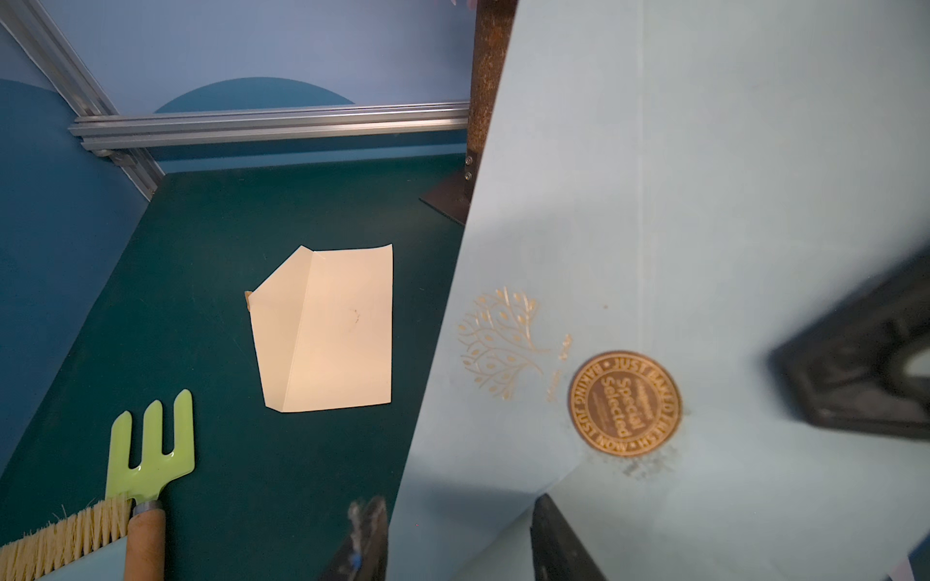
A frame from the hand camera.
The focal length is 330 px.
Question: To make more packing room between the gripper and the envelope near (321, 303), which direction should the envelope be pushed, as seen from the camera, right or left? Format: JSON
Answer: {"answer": "left"}

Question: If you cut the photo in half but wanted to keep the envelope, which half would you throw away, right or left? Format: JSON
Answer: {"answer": "right"}

